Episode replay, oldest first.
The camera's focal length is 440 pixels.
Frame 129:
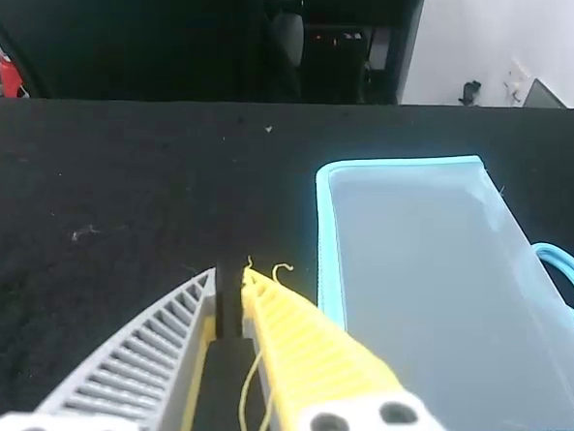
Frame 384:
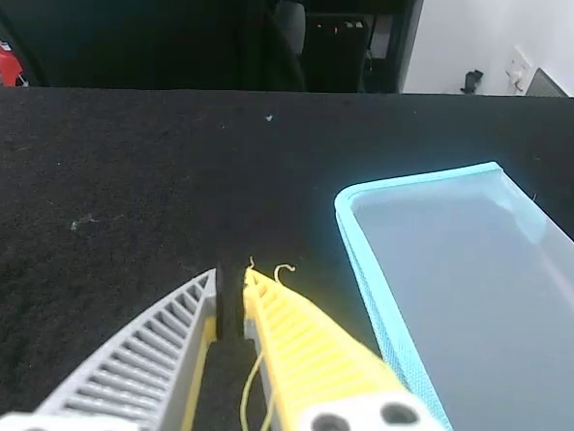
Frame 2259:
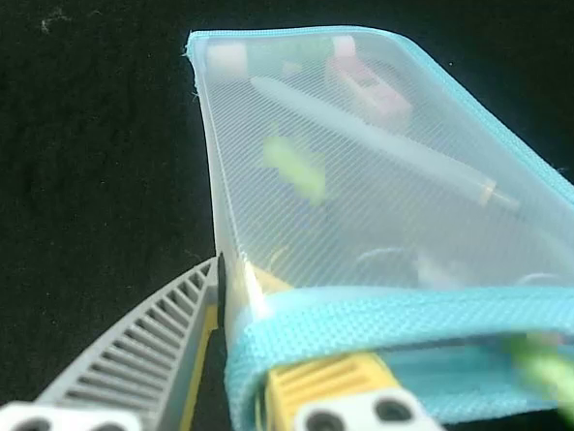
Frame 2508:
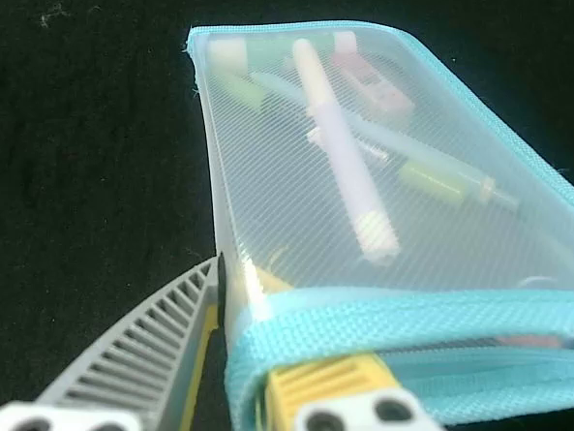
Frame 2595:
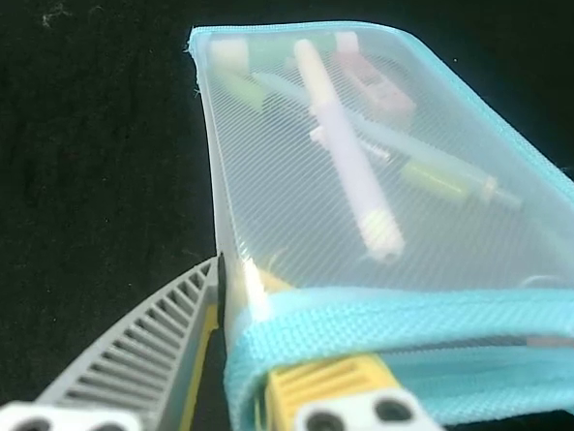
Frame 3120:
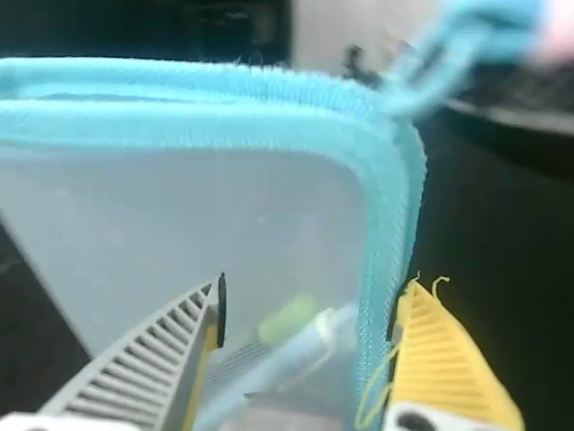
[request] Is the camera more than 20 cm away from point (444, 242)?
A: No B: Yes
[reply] B
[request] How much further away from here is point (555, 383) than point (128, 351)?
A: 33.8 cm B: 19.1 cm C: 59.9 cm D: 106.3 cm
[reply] B
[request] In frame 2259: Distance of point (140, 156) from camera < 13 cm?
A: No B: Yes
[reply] A
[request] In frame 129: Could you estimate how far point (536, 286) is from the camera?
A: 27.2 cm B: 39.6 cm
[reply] A
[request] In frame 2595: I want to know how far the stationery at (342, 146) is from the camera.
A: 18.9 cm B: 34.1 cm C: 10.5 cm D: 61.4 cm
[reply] A
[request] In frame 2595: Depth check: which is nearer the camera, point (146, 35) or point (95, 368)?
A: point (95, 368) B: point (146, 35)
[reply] A
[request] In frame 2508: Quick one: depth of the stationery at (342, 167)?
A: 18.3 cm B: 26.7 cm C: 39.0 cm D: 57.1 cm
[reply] A
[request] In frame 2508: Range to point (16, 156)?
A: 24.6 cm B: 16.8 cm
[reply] A
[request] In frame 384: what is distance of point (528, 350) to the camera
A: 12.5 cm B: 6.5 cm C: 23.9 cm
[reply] C
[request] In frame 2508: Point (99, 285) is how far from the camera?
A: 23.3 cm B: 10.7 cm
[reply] A
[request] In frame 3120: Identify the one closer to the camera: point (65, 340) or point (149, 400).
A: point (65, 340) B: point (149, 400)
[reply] B
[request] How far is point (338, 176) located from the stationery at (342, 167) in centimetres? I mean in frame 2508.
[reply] 0.7 cm
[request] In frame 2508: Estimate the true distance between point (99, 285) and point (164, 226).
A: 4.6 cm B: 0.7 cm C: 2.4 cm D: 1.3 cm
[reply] A
